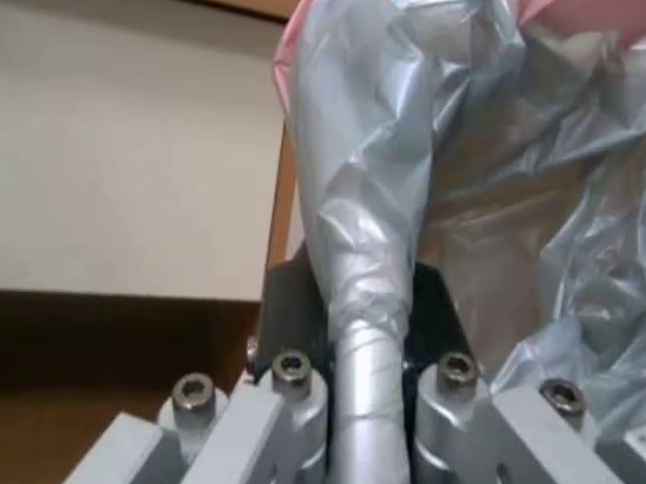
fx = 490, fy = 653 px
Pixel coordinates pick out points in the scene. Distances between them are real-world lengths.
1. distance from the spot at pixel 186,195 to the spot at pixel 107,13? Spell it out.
Nine centimetres
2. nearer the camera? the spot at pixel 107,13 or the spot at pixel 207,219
The spot at pixel 107,13
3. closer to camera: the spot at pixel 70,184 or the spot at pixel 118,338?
The spot at pixel 70,184
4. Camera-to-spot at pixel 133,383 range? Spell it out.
Fifty-five centimetres
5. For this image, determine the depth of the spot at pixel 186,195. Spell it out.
Twenty-nine centimetres
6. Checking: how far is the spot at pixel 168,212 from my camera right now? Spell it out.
Twenty-nine centimetres
